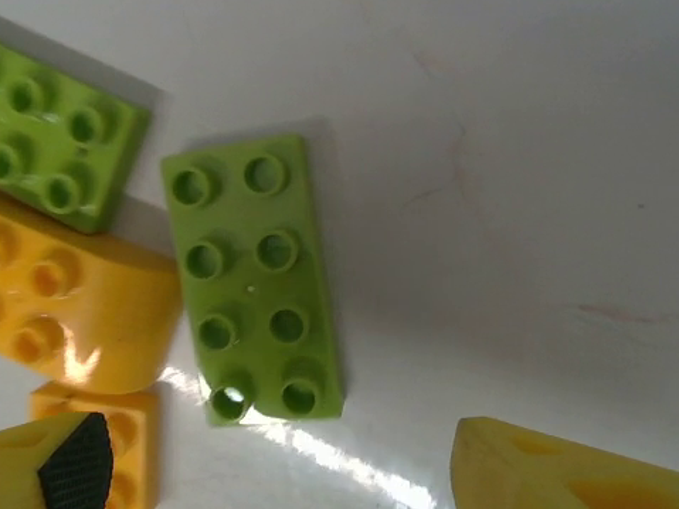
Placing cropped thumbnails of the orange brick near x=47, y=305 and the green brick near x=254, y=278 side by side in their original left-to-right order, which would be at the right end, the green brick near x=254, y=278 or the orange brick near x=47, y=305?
the green brick
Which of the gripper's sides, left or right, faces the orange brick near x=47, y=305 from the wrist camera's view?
left
